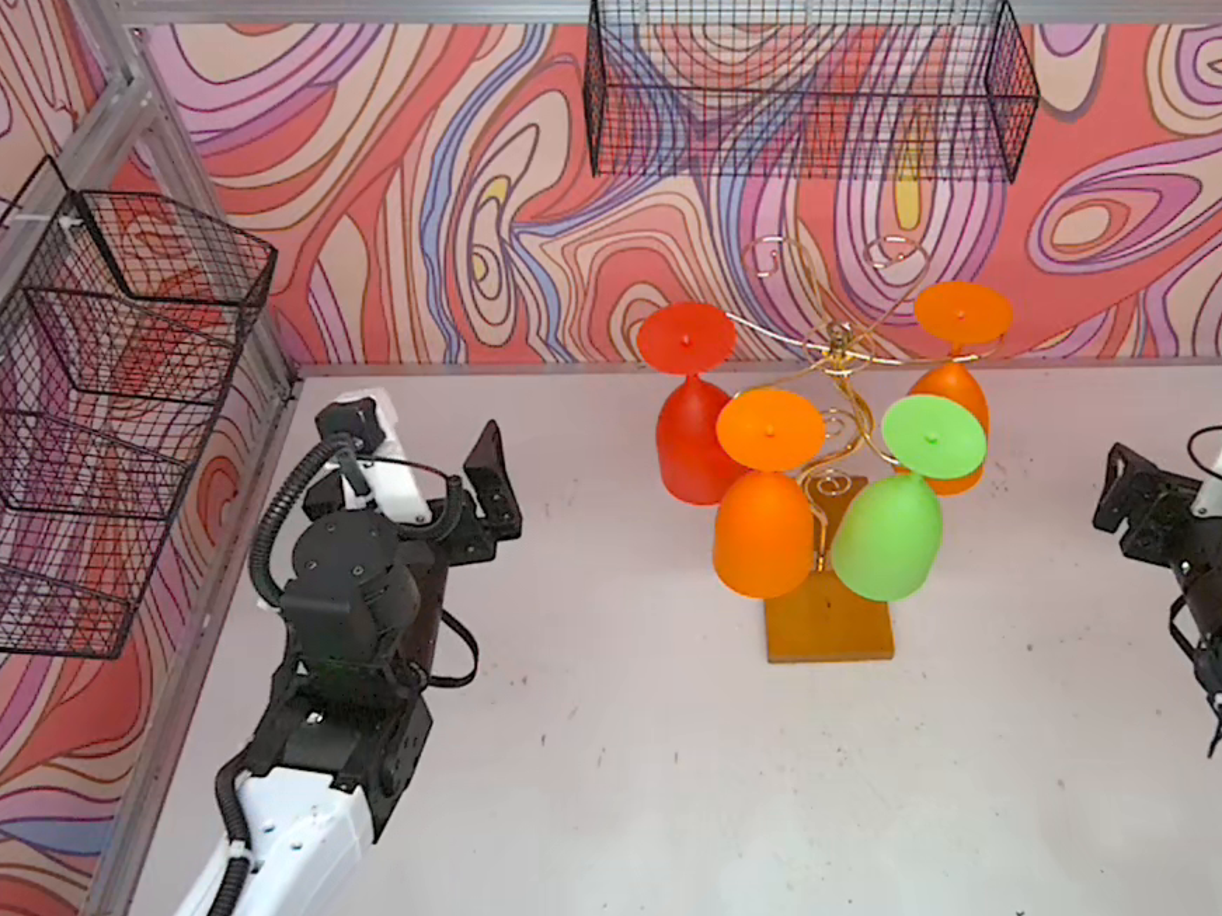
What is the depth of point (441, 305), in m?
1.214
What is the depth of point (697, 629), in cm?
100.8
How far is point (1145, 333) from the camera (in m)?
1.276
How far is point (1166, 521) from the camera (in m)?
0.757
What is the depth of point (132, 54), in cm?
93.6
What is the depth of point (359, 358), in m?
1.264
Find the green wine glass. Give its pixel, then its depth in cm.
(887, 530), 80.4 cm
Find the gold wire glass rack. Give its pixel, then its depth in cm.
(821, 623), 100.1 cm
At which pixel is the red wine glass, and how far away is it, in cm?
(692, 337), 78.7 cm
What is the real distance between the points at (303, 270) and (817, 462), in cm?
65.1
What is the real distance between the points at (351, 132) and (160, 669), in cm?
57.1
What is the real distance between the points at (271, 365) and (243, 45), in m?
0.393
